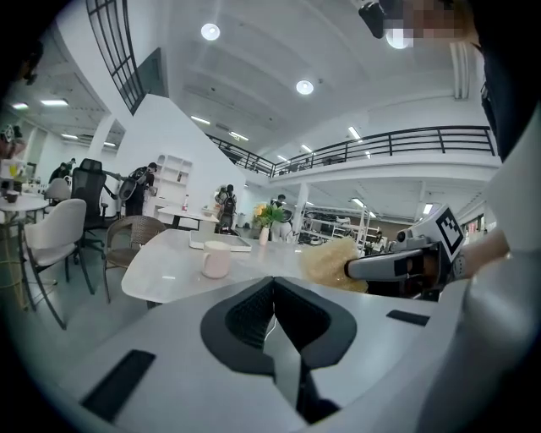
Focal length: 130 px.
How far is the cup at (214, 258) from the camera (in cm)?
36.6
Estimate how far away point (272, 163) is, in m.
5.899
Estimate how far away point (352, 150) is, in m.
3.087
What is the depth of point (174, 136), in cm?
250.7
